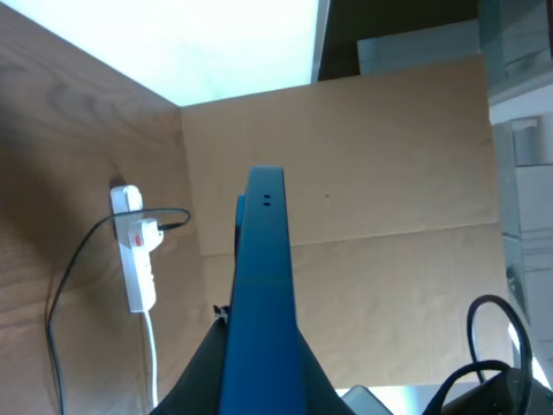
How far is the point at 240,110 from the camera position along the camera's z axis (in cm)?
97.1

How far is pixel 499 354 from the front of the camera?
3.165 ft

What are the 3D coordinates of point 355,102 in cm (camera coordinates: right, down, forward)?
(19.3, -26.0, 93.2)

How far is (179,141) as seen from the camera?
96.7 cm

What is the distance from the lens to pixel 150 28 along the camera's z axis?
519 millimetres

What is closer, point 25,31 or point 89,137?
point 25,31

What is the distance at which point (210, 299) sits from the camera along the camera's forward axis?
3.414 ft

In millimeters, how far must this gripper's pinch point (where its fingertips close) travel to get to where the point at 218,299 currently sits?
983

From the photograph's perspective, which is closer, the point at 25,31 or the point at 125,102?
the point at 25,31

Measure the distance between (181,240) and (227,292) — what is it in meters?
0.238

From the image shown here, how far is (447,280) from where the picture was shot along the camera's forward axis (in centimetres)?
96.2

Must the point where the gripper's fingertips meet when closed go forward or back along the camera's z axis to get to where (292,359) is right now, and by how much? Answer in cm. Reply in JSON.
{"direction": "back", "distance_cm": 2.5}

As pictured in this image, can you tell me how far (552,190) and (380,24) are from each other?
279.9 centimetres

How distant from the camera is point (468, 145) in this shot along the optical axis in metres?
0.915

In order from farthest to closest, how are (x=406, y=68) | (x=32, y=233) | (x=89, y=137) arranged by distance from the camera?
(x=406, y=68)
(x=89, y=137)
(x=32, y=233)

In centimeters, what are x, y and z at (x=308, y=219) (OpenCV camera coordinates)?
(8.1, 3.2, 98.4)

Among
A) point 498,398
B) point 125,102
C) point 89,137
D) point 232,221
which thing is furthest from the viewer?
point 232,221

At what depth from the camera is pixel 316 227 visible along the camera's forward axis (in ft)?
3.228

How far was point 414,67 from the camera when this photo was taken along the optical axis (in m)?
0.907

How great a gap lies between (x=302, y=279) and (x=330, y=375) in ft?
0.912

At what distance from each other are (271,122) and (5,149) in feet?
2.192

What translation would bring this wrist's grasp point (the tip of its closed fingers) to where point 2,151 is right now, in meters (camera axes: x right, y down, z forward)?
(-0.277, -0.091, 0.275)

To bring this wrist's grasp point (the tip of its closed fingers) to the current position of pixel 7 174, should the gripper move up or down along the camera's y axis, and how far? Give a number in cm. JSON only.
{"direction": "up", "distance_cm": 6.8}

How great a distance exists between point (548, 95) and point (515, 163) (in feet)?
1.880

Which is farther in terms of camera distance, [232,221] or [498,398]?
[232,221]

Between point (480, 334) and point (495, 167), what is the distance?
0.420 meters

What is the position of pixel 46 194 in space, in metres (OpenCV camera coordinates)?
(-0.272, -0.016, 0.428)
